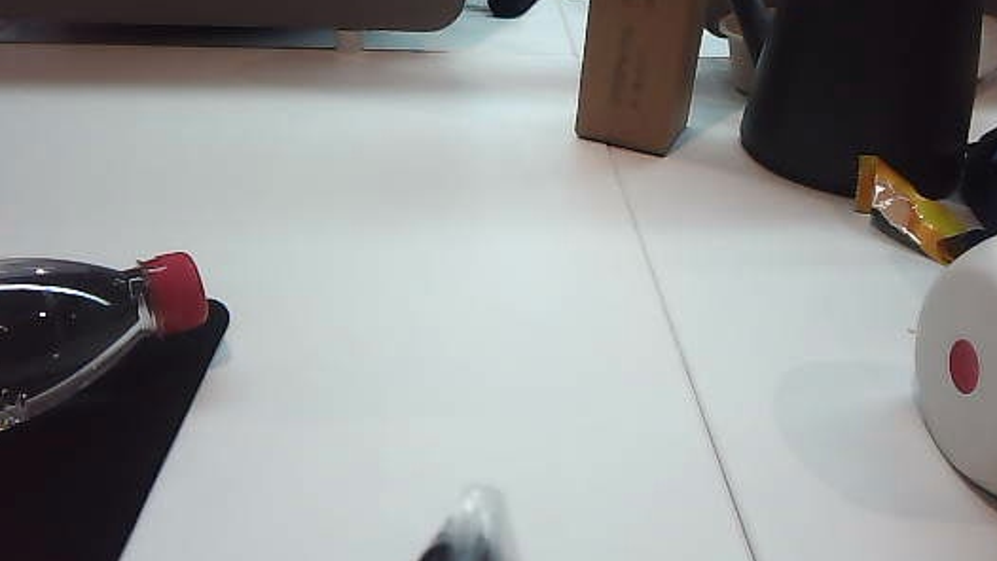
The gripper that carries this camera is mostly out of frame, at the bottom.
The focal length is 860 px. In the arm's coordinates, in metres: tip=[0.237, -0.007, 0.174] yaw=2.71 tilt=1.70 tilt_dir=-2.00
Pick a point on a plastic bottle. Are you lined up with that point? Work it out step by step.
Plastic bottle: pixel (23, 332)
Where the gripper would land if lowered straight down: below the picture
Gap right in the picture: about -0.179 m
Gap up in the picture: about 0.193 m
Picture right, in the arm's axes = (cos(yaw), sin(yaw)) = (cos(2.71), sin(2.71)) = (-0.908, 0.418)
Picture up, in the arm's axes = (-sin(yaw), cos(yaw)) = (-0.418, -0.908)
Move = gap right * picture right + gap up * picture up = -0.179 * (-0.908, 0.418) + 0.193 * (-0.418, -0.908) = (0.082, -0.250) m
New position = tip + move = (0.237, -0.007) + (0.082, -0.250) = (0.319, -0.257) m
Distance to move = sqrt(0.082^2 + (-0.250)^2) = 0.263 m
Lined up (within 0.02 m)? 0.263 >= 0.02, so no
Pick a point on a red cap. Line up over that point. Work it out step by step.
Red cap: pixel (175, 285)
Where the gripper would land if lowered straight down: below the picture
Gap right in the picture: about -0.139 m
Gap up in the picture: about 0.229 m
Picture right, in the arm's axes = (cos(yaw), sin(yaw)) = (cos(2.71), sin(2.71)) = (-0.908, 0.418)
Picture up, in the arm's axes = (-sin(yaw), cos(yaw)) = (-0.418, -0.908)
Move = gap right * picture right + gap up * picture up = -0.139 * (-0.908, 0.418) + 0.229 * (-0.418, -0.908) = (0.030, -0.266) m
New position = tip + move = (0.237, -0.007) + (0.030, -0.266) = (0.267, -0.273) m
Distance to move = sqrt(0.030^2 + (-0.266)^2) = 0.268 m
Lined up before moving (within 0.02 m)? 0.268 >= 0.02, so no
